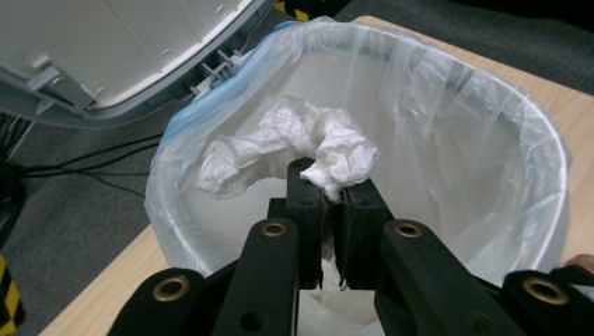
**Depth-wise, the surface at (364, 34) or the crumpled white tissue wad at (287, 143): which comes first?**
the crumpled white tissue wad at (287, 143)

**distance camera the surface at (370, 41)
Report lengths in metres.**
~0.220 m

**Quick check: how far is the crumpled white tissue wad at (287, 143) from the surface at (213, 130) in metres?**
~0.114 m

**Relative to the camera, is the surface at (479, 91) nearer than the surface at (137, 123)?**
yes

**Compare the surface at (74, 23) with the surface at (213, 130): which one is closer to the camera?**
the surface at (74, 23)

